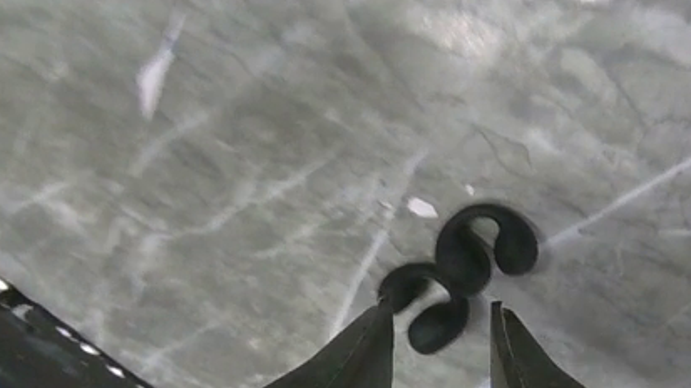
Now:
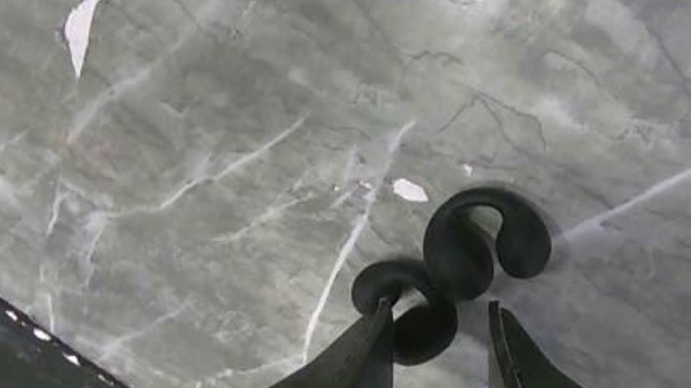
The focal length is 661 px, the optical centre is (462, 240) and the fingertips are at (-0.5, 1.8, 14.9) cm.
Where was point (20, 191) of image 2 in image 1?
[85, 218]
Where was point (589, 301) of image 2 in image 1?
[571, 298]
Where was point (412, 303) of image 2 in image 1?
[425, 305]
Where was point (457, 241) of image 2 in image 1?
[462, 248]
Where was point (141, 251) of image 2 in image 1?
[188, 268]
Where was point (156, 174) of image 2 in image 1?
[207, 200]
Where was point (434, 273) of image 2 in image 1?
[443, 276]
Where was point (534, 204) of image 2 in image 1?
[524, 216]
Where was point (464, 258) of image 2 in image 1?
[468, 262]
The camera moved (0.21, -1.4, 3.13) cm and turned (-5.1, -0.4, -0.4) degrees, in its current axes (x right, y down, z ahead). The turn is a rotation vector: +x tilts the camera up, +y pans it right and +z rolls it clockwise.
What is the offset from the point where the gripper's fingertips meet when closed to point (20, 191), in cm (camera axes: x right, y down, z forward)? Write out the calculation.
In image 1: (85, 218)
Lens distortion: small
With the camera's turn undone = (85, 218) rotated by (5.1, 0.4, 0.4) degrees = (89, 156)
Shift in x = 89 − 20 = 69 px
Pixels from centre = 89 − 462 = -373 px
Depth = (focal length × move right − pixels from centre × move ahead) ÷ shift = (661 × 0.21 − (-373) × 3.13) ÷ 69 = (138.81 − (-1167.49)) ÷ 69 = 1306.3 ÷ 69 = 18.9 cm
Right of the camera ≈ -12.8 cm
Down from the camera ≈ -1.4 cm
Offset = (right, down, depth) − fingertips = (-12.8, -1.4, 18.9) − (-0.5, 1.8, 14.9) = (-12.3, -3.2, 4.0) cm
Is that point where the fingertips would close? no
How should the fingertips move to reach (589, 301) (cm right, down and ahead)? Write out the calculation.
In image 1: (571, 298)
Lens distortion: small
With the camera's turn undone = (571, 298) rotated by (5.1, 0.4, 0.4) degrees = (575, 240)
Shift in y = 240 − 301 = -61 px
Pixels from centre = 240 − 240 = 0 px
Depth = (focal length × move down − pixels from centre × move ahead) ÷ shift = (661 × (-1.4) − 0 × 3.13) ÷ (-61) = (-925.4 − 0) ÷ (-61) = -925.4 ÷ (-61) = 15.2 cm
Right of the camera = (x − centre x) × depth ÷ focal length = (589 − 462) × 15.2 ÷ 661 = 2.9 cm
Down from the camera = (y − centre y) × depth ÷ focal length = (301 − 240) × 15.2 ÷ 661 = 1.4 cm
Offset = (right, down, depth) − fingertips = (2.9, 1.4, 15.2) − (-0.5, 1.8, 14.9) = (3.4, -0.4, 0.3) cm
Is that point where the fingertips would close? maybe
